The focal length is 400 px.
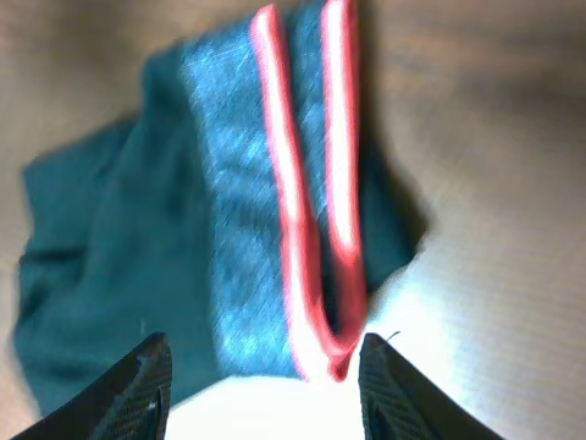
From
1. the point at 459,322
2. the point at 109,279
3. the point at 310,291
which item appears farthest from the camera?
the point at 109,279

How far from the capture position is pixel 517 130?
177 millimetres

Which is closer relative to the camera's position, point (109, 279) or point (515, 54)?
point (515, 54)

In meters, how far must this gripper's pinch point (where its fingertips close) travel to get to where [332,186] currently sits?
0.100

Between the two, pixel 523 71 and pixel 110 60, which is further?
pixel 110 60

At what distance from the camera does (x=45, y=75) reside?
273 mm

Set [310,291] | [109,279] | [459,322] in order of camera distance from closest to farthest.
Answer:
[310,291] → [459,322] → [109,279]

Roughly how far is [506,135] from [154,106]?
178 millimetres

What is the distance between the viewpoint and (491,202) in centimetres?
18.3

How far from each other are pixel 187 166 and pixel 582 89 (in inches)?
7.21

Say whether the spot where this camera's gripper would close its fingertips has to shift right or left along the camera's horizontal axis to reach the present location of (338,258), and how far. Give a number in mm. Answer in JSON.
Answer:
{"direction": "right", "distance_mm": 27}

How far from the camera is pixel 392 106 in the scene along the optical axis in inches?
7.61

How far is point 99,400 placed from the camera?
60 mm

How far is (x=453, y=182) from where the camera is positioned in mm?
187

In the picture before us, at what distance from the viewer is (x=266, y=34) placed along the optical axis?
177mm

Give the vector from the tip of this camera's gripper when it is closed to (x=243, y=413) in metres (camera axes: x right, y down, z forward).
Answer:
(-0.024, 0.084, 0.145)

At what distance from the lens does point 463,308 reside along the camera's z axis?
191mm

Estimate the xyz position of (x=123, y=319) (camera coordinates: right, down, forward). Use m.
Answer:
(-0.103, 0.061, 0.234)

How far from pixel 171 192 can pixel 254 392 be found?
0.128m

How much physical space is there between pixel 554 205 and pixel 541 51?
0.065 metres

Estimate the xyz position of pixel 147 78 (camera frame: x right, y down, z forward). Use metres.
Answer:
(-0.084, -0.081, 0.222)

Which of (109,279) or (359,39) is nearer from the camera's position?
(359,39)

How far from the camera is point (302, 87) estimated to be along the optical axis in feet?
0.596

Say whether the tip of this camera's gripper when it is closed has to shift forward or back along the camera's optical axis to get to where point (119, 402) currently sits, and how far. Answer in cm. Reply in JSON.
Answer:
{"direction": "back", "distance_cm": 3.4}

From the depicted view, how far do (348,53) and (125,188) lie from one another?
14.5cm

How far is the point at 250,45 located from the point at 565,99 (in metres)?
0.136

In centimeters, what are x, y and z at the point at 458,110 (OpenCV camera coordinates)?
(7.4, -4.9, 18.4)
